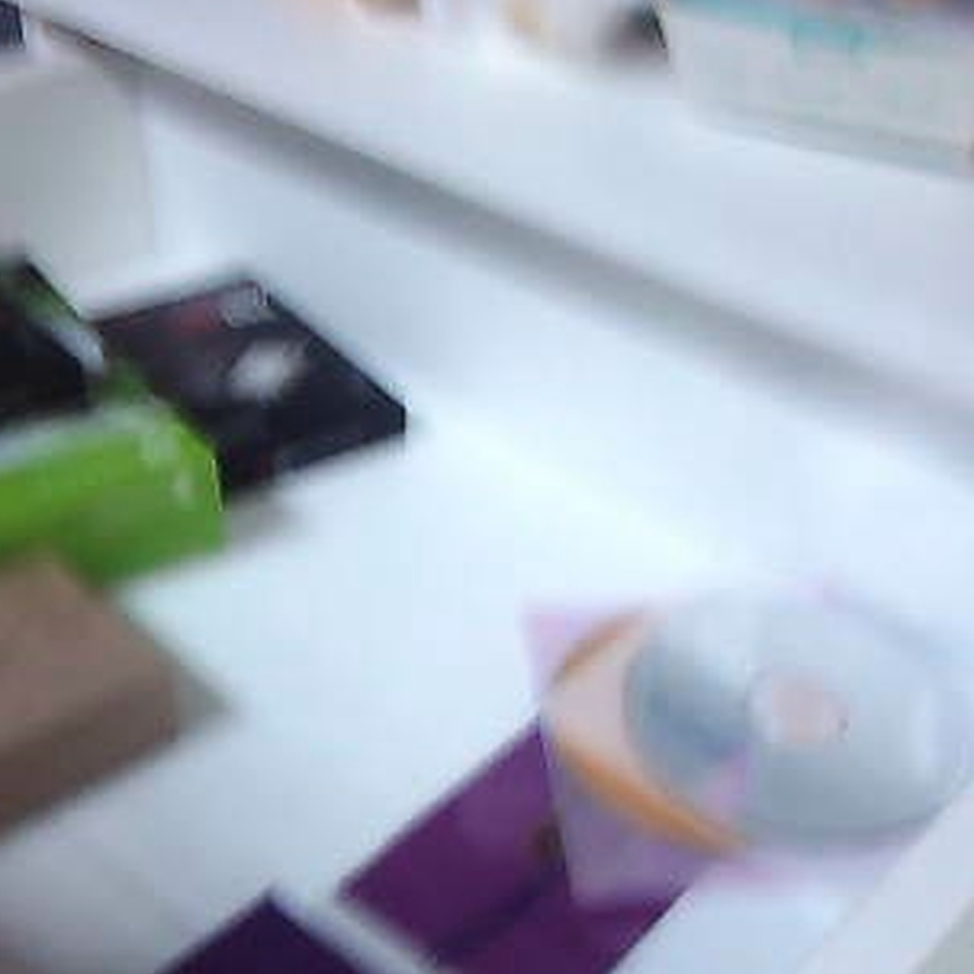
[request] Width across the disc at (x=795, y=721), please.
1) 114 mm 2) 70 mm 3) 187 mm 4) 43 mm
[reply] 1)
